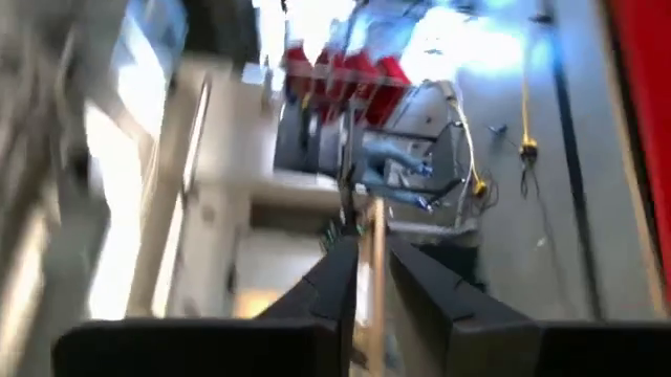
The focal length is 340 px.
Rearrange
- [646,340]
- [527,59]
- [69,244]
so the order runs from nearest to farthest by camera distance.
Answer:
[646,340], [527,59], [69,244]

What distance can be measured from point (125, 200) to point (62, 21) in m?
1.51

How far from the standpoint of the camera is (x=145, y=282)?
132.34 inches

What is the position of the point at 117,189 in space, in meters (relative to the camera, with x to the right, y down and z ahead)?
(-2.022, -0.026, 3.083)

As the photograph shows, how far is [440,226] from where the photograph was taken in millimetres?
2818

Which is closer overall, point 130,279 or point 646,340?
point 646,340

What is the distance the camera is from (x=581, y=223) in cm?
156.9

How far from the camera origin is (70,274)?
8.886ft

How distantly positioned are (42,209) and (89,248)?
0.49m

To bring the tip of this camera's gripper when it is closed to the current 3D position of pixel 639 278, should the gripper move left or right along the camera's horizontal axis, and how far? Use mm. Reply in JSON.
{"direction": "right", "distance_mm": 1140}

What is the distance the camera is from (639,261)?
1293mm

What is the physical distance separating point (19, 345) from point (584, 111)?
3.83 m

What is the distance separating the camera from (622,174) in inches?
55.12

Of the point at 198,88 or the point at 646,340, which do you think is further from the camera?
the point at 198,88

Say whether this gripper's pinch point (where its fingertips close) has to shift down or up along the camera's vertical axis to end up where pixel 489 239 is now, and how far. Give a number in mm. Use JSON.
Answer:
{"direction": "down", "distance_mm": 298}

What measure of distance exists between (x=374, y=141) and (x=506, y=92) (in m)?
1.17

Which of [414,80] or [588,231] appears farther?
[414,80]

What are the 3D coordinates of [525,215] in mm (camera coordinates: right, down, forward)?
(1081, 135, 1948)

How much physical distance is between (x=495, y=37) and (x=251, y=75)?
8.975ft

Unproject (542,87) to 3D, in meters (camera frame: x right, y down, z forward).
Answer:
(1.174, -0.602, 1.937)

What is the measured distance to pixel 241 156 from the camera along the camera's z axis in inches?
157.53

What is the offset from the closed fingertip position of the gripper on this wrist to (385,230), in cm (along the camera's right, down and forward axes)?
(32.8, 26.4, 235.3)

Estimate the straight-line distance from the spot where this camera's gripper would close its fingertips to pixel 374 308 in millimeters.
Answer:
2266

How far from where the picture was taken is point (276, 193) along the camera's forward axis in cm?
398.6

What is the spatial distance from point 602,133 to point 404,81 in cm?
233.5

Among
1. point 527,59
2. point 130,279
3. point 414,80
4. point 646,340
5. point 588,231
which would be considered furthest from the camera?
point 414,80

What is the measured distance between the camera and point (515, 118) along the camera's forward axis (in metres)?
2.15
